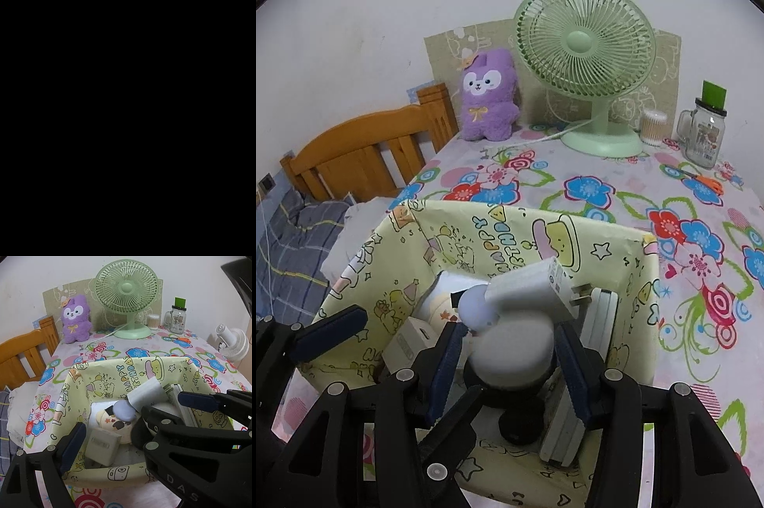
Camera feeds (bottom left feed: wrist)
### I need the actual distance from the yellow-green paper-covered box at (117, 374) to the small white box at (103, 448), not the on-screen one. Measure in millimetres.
112 mm.

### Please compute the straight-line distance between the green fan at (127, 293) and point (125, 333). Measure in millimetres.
184 mm.

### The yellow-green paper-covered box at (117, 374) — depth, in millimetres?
188 mm.

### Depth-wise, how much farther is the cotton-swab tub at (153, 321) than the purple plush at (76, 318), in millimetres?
110 mm.

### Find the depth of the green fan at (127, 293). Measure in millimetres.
310 mm.

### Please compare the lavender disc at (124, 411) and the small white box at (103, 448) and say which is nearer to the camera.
The small white box.

